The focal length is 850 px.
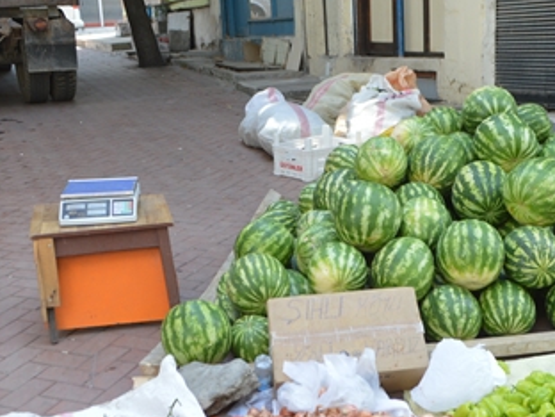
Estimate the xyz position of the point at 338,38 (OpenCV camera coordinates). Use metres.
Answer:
(1.02, -2.79, 14.22)

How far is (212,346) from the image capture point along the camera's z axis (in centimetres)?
409

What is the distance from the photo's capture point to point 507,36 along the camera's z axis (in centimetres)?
1010

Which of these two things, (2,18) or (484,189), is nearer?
(484,189)

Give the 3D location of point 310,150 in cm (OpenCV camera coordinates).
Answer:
(33, -57, 844)

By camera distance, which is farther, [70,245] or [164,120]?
[164,120]

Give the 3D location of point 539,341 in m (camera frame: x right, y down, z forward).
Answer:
(1.29, 0.65, 4.08)

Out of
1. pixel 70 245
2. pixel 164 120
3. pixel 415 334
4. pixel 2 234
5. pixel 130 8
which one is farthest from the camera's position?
pixel 130 8

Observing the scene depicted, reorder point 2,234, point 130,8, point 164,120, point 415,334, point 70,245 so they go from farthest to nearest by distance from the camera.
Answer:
1. point 130,8
2. point 164,120
3. point 2,234
4. point 70,245
5. point 415,334

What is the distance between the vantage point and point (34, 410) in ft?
13.4

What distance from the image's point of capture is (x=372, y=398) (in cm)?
369

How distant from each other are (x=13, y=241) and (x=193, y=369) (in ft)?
12.4

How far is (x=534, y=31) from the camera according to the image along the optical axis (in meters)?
9.58

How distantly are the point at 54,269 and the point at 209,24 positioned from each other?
59.2 feet

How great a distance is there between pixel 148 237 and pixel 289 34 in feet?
41.3

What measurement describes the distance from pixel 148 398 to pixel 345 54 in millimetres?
10932

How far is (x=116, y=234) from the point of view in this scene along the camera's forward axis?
15.8 ft

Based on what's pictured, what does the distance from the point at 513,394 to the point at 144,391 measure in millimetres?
1583

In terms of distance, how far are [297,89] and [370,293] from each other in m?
9.92

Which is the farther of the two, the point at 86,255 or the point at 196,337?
the point at 86,255

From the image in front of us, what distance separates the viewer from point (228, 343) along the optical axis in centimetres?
419

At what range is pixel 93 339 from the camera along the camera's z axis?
4.94 m

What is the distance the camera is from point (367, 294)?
4.02m
